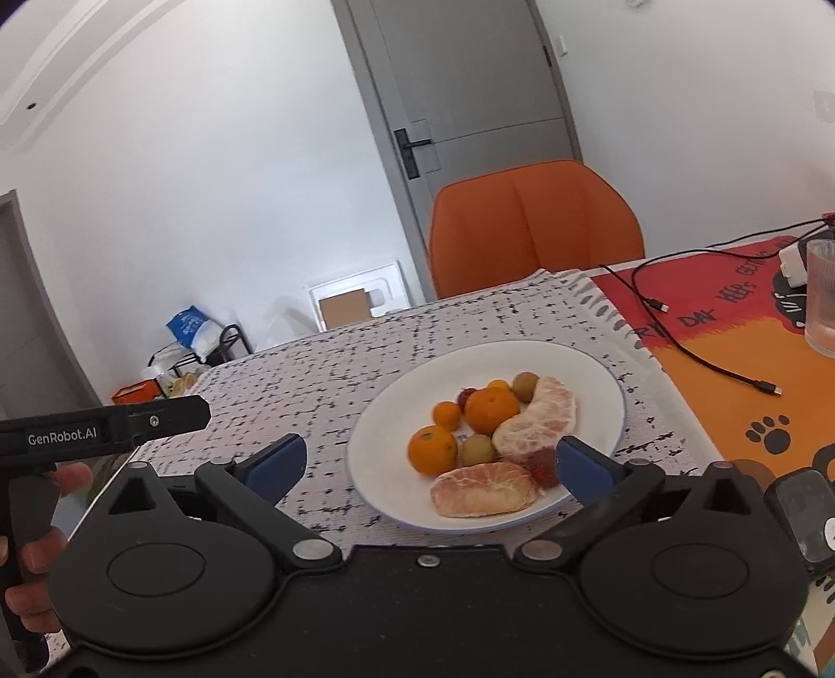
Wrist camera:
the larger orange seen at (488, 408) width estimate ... 1.6 inches
